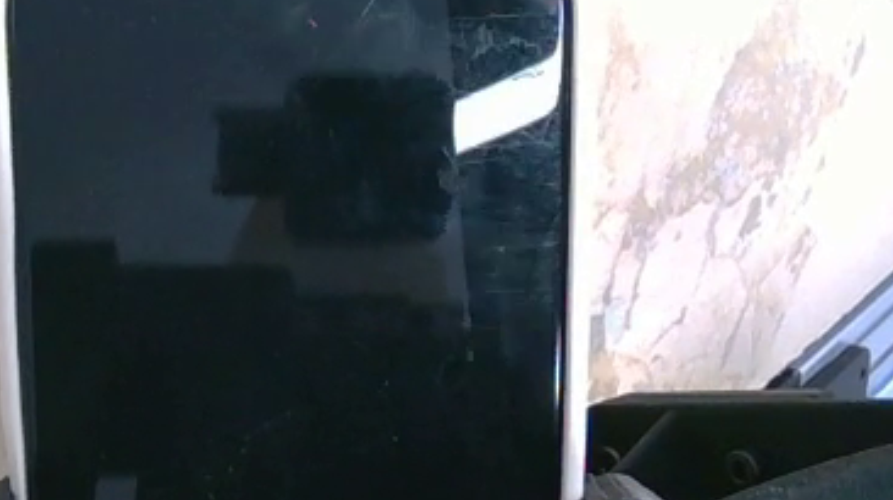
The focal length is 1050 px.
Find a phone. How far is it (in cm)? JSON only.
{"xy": [286, 140], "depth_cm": 12.2}
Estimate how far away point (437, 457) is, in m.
0.133
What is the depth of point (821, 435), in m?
0.167
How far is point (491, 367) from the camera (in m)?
0.130
